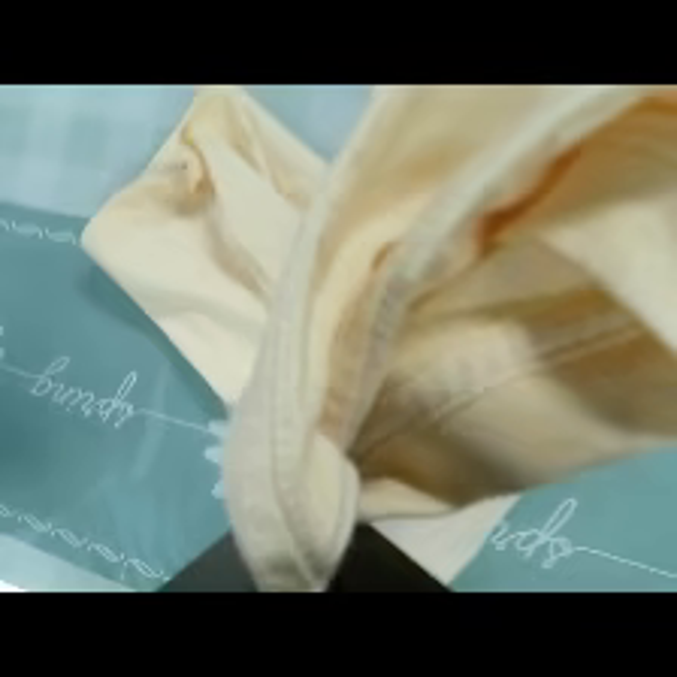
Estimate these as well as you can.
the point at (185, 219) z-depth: 19.6 in.
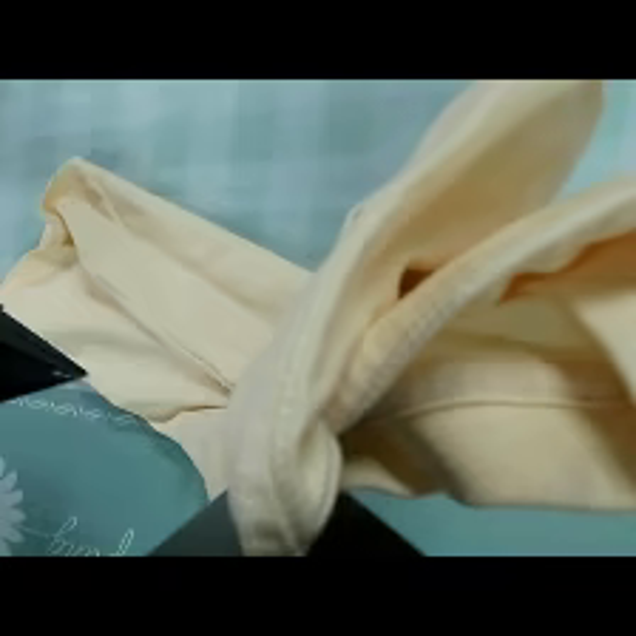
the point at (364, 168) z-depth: 17.7 in.
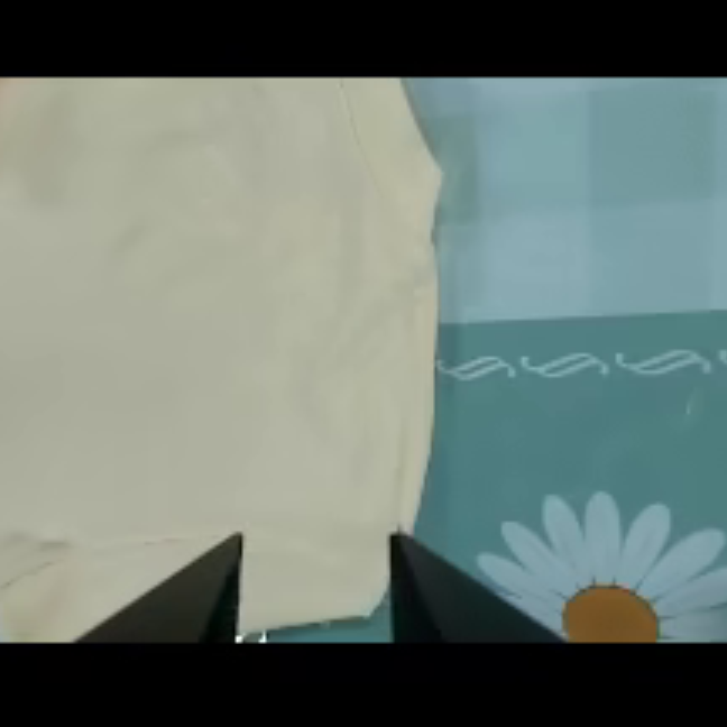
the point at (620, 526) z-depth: 12.7 in.
